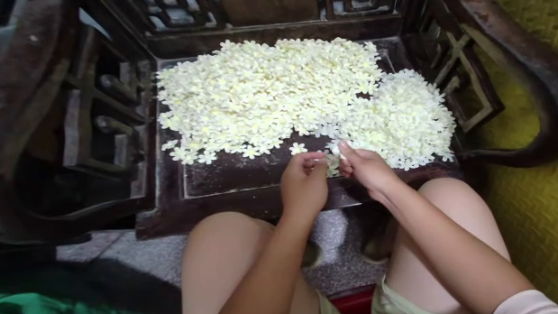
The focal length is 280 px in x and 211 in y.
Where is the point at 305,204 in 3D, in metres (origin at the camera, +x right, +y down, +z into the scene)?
(0.030, 0.070, 0.317)

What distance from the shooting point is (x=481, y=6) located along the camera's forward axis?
1.141 ft

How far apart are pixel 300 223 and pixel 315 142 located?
0.273 meters

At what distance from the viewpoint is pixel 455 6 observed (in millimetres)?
380

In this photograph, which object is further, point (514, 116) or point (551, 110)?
point (514, 116)

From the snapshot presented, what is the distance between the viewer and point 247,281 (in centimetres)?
29.3

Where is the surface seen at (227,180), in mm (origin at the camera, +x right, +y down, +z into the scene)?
(-89, 58, 557)

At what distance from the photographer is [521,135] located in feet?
1.202

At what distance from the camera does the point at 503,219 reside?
0.439m

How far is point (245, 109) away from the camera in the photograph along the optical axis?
531 millimetres

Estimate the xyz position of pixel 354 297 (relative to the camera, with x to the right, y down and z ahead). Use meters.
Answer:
(0.125, 0.316, 0.461)

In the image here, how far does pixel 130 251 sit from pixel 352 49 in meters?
0.905

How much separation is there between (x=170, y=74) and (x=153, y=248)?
0.622m

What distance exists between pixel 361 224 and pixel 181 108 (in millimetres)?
586

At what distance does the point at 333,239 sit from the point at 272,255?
0.539 meters

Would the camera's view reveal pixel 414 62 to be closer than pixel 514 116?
No

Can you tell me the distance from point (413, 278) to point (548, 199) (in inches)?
9.27

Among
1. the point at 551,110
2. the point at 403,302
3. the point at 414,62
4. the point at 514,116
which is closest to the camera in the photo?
the point at 551,110

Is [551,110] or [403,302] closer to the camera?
[551,110]

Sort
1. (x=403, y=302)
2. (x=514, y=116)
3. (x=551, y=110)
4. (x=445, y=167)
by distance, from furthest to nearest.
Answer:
1. (x=445, y=167)
2. (x=514, y=116)
3. (x=403, y=302)
4. (x=551, y=110)

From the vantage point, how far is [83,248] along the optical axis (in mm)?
938

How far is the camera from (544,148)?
0.270m

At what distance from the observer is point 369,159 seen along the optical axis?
1.165 feet
